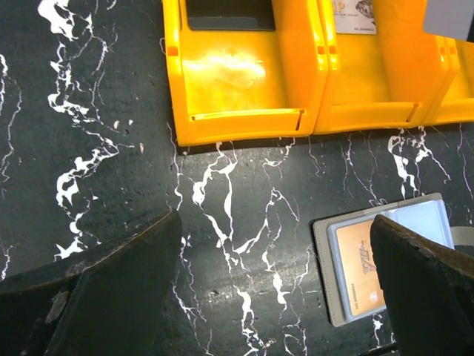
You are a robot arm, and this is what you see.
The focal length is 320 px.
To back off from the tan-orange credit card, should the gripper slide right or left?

left

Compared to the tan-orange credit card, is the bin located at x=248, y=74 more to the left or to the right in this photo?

left

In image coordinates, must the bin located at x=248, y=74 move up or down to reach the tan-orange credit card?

down

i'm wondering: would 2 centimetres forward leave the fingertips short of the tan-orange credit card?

yes

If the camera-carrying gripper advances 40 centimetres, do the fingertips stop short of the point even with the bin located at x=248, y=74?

no

